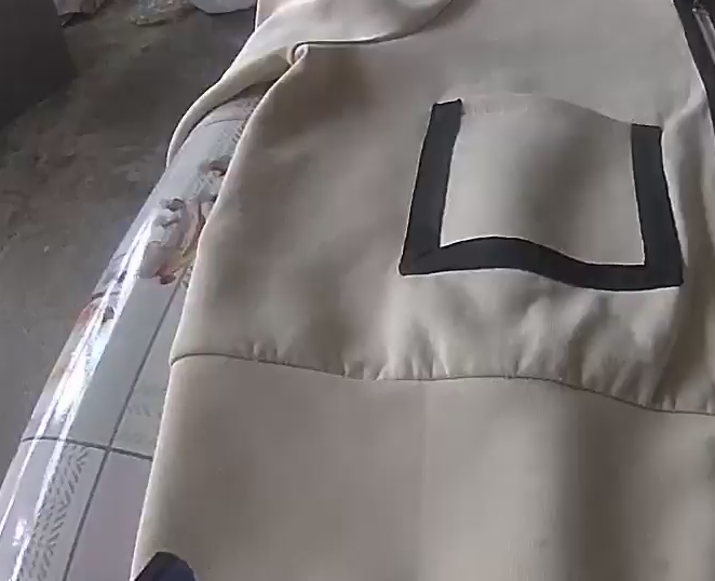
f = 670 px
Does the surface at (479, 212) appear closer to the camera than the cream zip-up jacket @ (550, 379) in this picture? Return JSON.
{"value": false}

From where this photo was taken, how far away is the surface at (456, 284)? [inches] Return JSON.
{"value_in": 9.7}

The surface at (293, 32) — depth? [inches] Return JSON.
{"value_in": 16.0}

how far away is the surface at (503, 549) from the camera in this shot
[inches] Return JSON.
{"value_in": 7.2}

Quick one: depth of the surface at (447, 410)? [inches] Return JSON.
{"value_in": 8.5}

